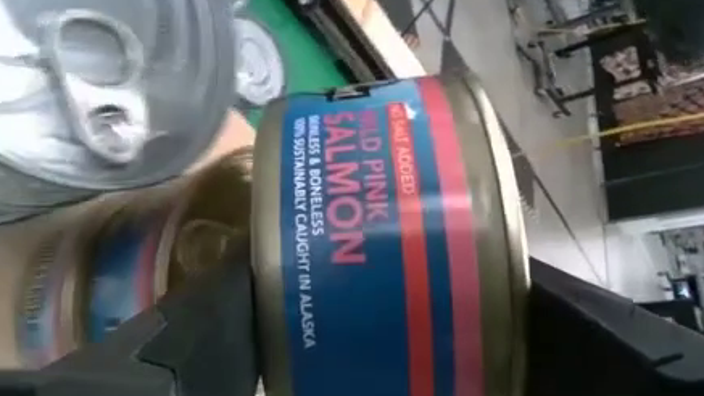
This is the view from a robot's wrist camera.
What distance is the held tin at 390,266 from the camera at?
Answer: 0.085 m.
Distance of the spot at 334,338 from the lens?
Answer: 0.086 m.
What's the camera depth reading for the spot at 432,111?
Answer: 0.095 m.
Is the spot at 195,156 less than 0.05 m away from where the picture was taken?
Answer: No.
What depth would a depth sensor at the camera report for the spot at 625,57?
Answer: 5.017 m.
